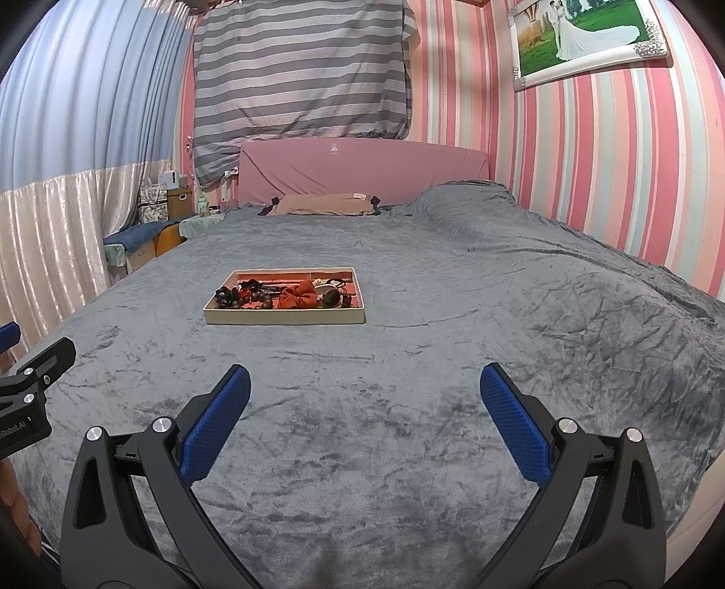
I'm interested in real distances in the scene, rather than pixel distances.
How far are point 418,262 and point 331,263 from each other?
11.54 inches

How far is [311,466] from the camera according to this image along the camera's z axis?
26.1 cm

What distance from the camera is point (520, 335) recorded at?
48.9cm

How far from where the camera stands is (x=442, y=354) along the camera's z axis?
465 mm

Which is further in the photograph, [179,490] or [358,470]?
[358,470]

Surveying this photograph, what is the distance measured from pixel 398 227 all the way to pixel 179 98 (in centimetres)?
233.0

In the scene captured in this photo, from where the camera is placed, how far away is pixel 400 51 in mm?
1570

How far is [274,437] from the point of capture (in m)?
0.290

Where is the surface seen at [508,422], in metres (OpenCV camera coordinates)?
(0.050, 0.046, 0.078)

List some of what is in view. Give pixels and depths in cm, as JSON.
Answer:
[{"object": "red scrunchie", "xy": [299, 296], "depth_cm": 59.9}]

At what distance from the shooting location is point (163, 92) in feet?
4.852

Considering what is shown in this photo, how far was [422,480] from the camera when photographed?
25.0 cm

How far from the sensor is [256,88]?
1.654 metres

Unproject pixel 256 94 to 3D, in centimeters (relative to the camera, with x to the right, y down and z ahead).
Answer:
(-82.5, -150.6, 168.1)

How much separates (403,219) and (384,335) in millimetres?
1269

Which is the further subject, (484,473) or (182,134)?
(182,134)

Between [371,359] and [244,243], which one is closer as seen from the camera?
[371,359]

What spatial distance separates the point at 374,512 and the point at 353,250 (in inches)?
34.78
